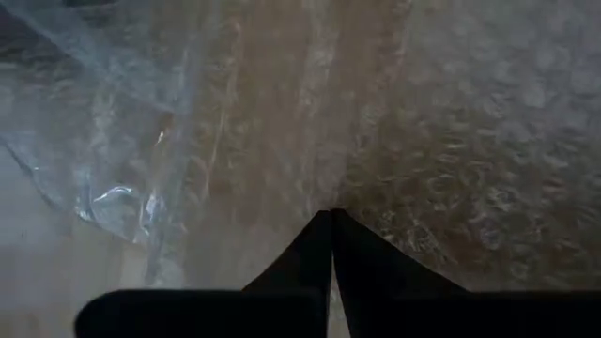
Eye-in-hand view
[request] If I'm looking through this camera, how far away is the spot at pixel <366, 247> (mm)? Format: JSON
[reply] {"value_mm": 76}
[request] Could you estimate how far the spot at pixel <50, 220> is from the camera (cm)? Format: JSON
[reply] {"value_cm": 15.9}
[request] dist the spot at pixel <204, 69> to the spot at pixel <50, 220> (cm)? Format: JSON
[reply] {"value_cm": 12.1}
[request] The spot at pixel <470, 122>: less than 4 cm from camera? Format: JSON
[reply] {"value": false}
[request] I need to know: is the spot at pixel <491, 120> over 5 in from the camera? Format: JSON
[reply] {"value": false}
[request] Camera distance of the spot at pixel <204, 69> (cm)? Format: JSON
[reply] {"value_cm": 12.2}
